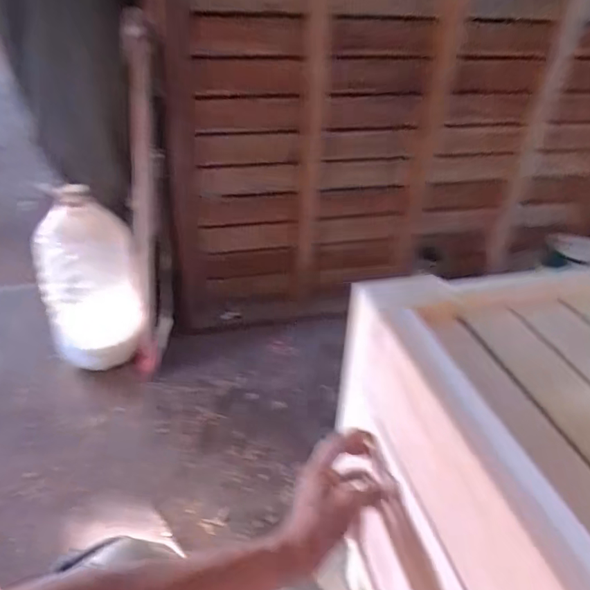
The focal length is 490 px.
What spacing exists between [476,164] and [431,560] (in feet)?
3.65

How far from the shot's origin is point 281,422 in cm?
107.7

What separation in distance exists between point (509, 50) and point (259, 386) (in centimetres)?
96.3

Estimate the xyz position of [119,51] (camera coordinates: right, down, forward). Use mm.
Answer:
(-370, -513, 1041)

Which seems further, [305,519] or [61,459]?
[61,459]

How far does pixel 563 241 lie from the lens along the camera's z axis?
141.1cm

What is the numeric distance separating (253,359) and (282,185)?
1.429 ft

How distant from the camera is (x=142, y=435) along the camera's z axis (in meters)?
1.03

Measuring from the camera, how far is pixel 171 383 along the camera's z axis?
1.13m

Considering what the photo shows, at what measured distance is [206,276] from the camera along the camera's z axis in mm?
1398

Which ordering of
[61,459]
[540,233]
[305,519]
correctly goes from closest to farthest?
[305,519] → [61,459] → [540,233]

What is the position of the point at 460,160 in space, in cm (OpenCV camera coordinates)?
(43.8, -35.6, 130.6)

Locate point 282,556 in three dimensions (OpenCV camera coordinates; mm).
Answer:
(-11, 234, 443)

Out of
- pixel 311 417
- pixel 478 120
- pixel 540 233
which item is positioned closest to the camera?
pixel 311 417

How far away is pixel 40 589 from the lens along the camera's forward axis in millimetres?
363

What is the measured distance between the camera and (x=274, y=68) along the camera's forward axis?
1.00m

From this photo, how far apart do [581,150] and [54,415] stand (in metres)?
1.49

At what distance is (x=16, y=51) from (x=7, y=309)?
27.52 inches

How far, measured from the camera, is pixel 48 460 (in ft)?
3.14

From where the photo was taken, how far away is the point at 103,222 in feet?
3.52

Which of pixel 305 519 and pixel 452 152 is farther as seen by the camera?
pixel 452 152

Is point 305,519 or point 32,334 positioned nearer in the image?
point 305,519

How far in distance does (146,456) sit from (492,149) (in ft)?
3.71
